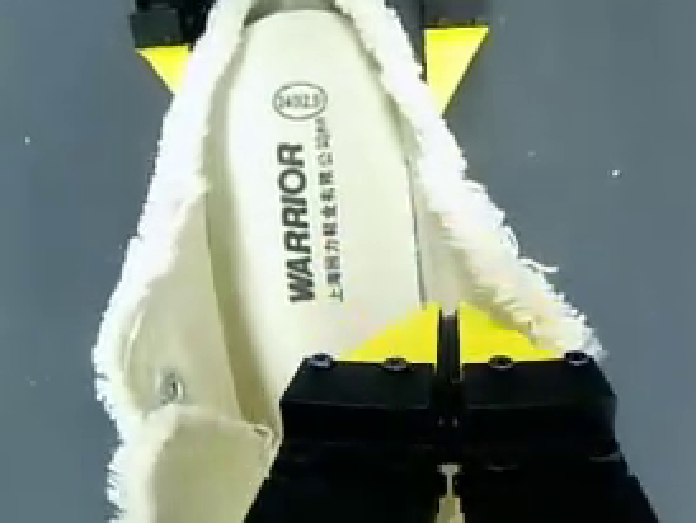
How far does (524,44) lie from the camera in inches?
6.94

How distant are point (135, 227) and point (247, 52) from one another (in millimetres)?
87

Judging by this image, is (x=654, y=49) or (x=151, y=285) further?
(x=654, y=49)

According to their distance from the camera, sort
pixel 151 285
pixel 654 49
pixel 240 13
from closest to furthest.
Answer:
pixel 151 285 → pixel 240 13 → pixel 654 49

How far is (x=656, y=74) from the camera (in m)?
0.171

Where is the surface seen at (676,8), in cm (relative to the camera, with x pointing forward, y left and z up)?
(16.6, -13.0, 9.5)

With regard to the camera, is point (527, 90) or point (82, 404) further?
point (82, 404)

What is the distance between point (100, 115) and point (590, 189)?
0.195 metres

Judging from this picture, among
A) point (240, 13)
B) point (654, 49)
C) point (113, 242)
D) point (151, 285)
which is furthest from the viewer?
point (113, 242)

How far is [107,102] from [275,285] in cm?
10.4

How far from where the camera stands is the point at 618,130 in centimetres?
17.5

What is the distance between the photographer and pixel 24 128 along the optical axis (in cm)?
20.7

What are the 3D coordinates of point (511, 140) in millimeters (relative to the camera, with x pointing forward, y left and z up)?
(181, -58, 42)

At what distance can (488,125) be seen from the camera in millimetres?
181

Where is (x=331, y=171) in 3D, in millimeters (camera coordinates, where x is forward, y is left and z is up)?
(169, 5, 28)

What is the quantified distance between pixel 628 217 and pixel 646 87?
0.051m

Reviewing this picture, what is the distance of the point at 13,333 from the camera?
219mm

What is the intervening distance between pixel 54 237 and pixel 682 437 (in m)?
0.272

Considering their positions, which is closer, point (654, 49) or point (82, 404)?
point (654, 49)

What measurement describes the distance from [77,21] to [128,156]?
0.220 feet

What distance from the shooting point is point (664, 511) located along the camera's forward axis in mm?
191

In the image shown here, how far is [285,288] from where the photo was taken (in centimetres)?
17.7

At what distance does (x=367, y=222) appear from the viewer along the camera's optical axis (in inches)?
6.73
